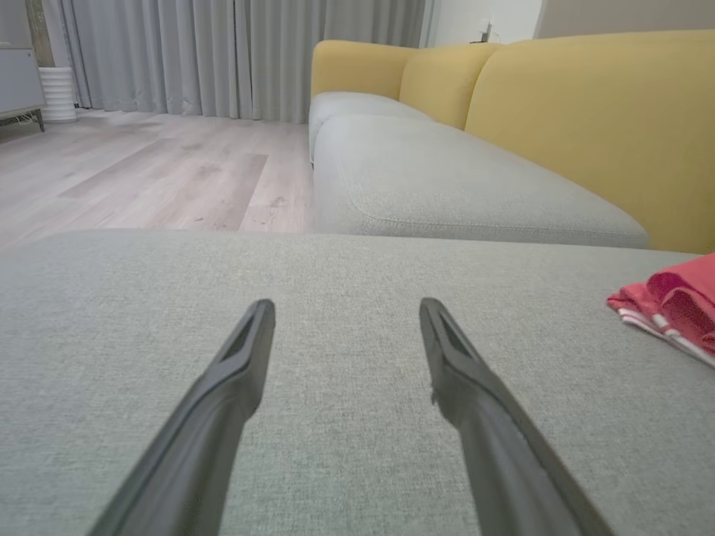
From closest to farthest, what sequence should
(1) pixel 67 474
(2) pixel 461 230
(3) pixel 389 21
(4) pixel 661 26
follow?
(1) pixel 67 474 → (2) pixel 461 230 → (4) pixel 661 26 → (3) pixel 389 21

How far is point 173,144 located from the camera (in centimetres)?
223.1

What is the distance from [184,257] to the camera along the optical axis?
306 mm

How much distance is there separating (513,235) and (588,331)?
0.347m

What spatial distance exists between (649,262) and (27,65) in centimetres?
301.1

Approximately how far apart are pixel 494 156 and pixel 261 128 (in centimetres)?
247.9

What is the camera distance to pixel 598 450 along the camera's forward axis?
0.548 feet

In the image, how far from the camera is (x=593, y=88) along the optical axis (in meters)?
0.856

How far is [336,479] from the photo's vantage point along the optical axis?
145 mm

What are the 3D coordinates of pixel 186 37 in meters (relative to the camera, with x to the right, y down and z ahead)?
(-1.420, -1.918, 2.991)

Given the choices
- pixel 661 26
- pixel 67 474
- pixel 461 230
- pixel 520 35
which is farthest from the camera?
pixel 520 35

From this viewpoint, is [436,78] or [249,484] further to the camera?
[436,78]

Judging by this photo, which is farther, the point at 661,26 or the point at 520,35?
the point at 520,35

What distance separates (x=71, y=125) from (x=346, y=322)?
3.152m

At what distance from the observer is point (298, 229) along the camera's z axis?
1.280m

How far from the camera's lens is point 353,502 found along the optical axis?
0.138 meters

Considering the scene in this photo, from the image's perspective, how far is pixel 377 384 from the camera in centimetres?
19.0

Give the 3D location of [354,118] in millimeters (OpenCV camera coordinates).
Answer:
(-11, -525, 1299)

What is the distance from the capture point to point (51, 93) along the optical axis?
235.7 centimetres

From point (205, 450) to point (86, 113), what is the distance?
12.558 ft

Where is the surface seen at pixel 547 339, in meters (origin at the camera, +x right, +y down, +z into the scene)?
(0.122, 0.047, 0.235)

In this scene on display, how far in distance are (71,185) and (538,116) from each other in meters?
1.734

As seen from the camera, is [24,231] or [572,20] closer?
[24,231]
